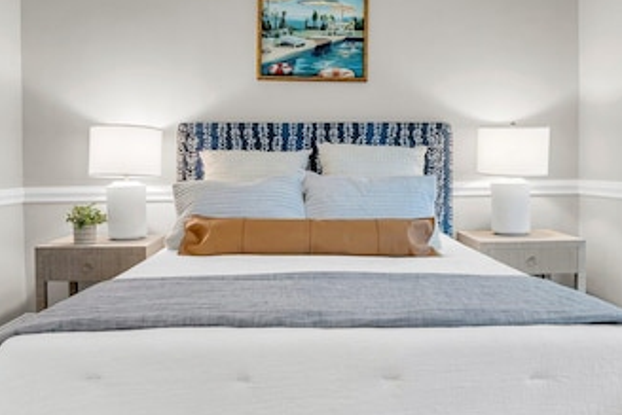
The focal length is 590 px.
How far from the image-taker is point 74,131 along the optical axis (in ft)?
11.9

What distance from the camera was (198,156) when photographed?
3540 millimetres

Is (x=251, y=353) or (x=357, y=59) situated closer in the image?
(x=251, y=353)

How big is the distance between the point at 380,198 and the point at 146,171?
132 cm

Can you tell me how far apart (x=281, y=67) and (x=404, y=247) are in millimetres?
1551

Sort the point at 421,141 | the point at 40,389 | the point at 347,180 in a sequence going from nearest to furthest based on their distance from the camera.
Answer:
the point at 40,389, the point at 347,180, the point at 421,141

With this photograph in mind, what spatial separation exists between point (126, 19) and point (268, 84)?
95 centimetres

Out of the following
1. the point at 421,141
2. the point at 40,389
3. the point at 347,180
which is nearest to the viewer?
the point at 40,389

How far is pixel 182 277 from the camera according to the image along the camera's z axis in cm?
209

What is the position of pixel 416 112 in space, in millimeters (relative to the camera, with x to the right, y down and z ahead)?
(660, -600, 3678)

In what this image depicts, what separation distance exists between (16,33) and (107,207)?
1.21m

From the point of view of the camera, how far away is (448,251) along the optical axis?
2.80 m

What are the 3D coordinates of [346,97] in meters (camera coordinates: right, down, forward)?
(0.22, -0.69, 3.65)

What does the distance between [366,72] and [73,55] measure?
1810 millimetres

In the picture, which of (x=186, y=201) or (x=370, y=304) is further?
(x=186, y=201)

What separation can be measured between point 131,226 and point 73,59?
117 cm

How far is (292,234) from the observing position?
2.69 meters

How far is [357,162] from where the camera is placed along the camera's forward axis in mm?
3330

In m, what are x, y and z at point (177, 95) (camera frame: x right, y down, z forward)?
(-0.83, -0.70, 3.62)

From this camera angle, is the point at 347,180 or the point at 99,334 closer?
the point at 99,334

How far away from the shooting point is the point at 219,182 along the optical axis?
9.95 ft

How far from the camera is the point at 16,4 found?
3515mm

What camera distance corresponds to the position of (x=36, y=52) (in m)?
3.58
